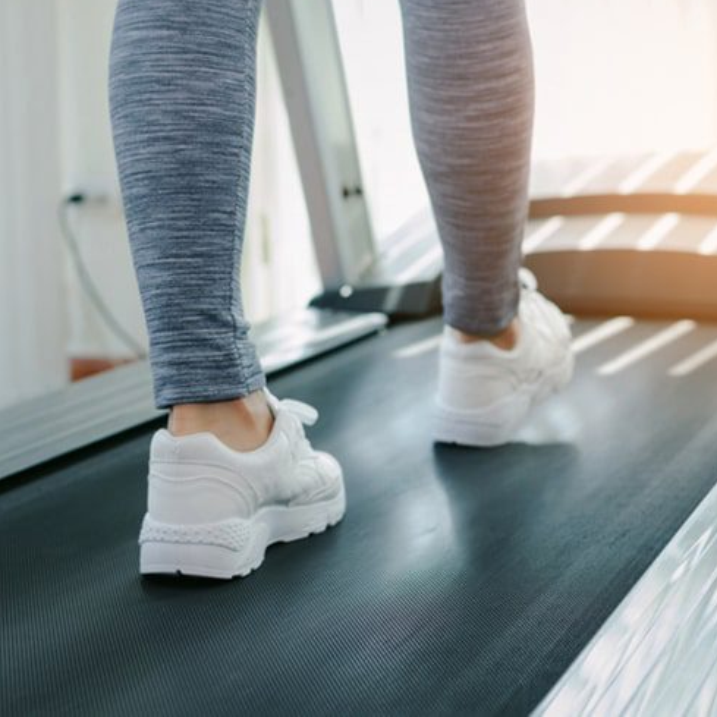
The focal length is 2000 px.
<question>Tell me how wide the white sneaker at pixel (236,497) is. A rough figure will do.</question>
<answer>Approximately 10 centimeters</answer>
